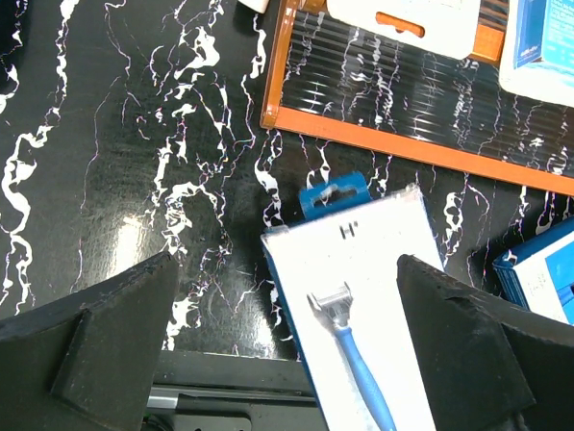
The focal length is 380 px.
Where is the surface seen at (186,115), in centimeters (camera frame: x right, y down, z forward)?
(-9.7, -9.6, 36.3)

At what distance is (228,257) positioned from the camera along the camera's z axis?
1.202ft

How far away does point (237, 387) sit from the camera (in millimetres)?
369

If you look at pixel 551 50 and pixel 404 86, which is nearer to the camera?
pixel 551 50

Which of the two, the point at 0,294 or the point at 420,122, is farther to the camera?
the point at 420,122

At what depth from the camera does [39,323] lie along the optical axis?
7.6cm

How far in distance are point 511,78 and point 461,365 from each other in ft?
0.757

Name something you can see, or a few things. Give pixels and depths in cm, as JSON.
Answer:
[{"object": "black marbled table", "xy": [131, 154], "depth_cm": 35.0}]

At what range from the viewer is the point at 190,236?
359mm

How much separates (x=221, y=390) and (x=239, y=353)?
0.041 metres

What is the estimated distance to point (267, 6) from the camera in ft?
1.254

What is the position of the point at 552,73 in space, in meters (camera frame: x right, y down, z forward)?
(0.176, -0.094, 0.243)

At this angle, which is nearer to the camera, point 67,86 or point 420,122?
point 67,86

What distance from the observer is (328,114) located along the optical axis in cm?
39.2

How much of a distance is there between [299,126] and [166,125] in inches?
4.99

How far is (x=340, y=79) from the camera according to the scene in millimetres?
398

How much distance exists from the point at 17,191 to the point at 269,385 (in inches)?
11.56

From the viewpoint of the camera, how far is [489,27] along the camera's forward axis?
250 mm
